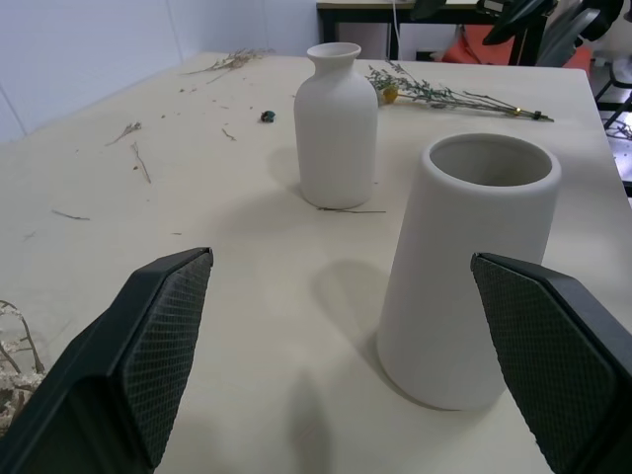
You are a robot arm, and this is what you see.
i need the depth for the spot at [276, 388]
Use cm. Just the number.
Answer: 22.7
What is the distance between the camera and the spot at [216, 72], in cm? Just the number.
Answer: 78.3
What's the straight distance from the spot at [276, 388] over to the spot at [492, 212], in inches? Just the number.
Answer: 6.1
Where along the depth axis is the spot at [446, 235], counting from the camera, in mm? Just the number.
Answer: 160
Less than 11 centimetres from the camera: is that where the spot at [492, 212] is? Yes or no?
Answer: no
